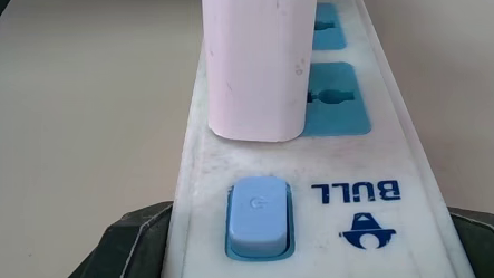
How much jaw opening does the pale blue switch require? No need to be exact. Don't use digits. One centimetre
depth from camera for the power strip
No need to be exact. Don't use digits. Seven centimetres
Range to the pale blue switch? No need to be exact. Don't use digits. Eight centimetres
